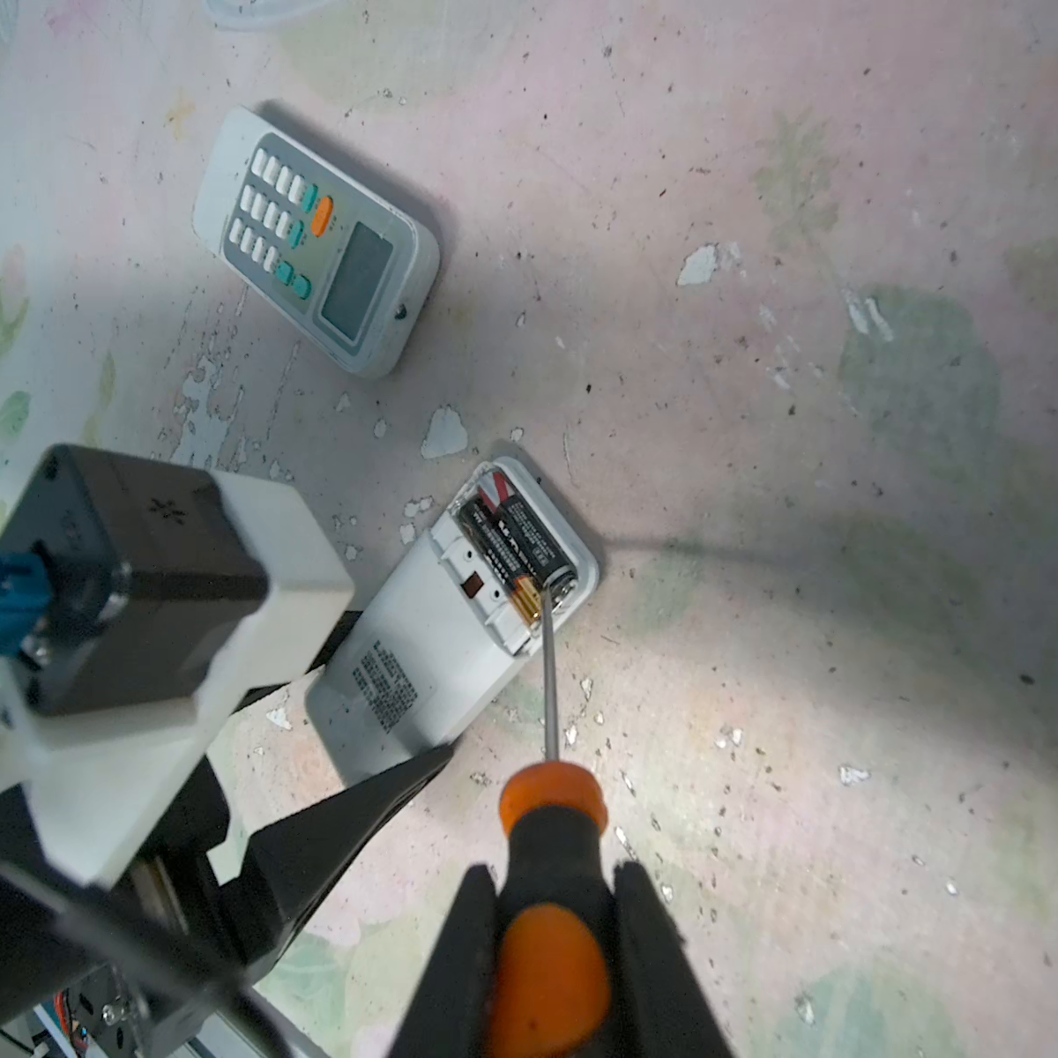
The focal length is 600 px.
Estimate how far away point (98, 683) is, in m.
0.096
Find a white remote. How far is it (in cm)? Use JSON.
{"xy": [325, 248], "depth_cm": 22.5}
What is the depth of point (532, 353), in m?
0.200
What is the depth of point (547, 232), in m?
0.197
